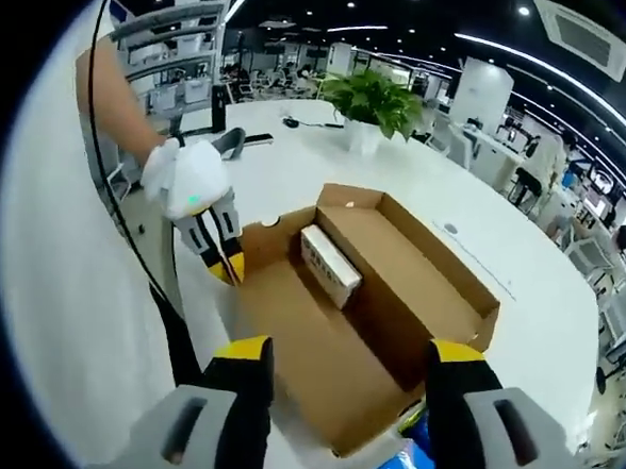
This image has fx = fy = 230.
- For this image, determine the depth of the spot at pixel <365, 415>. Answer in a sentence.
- The depth is 20.0cm.
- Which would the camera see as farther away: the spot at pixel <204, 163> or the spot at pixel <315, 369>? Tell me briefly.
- Probably the spot at pixel <315, 369>.
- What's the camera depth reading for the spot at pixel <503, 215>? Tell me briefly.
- Around 61.5cm.
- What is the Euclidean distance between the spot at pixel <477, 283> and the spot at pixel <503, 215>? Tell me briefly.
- Just about 58.0cm.
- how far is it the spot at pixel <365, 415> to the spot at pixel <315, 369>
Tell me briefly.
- Around 8.8cm.
